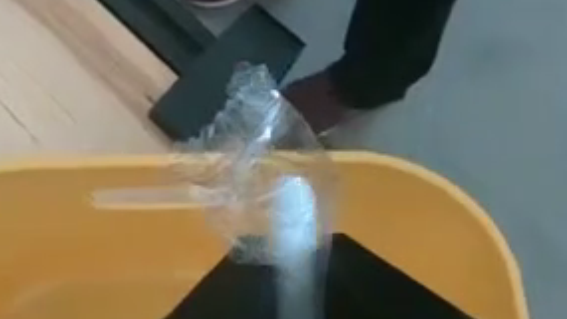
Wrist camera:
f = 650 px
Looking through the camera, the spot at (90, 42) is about 0.227m away.
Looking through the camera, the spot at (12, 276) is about 0.187m away.
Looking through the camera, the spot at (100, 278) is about 0.203m away.
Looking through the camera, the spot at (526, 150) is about 1.134m away.
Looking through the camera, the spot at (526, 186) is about 1.115m away.
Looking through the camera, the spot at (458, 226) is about 0.160m away.
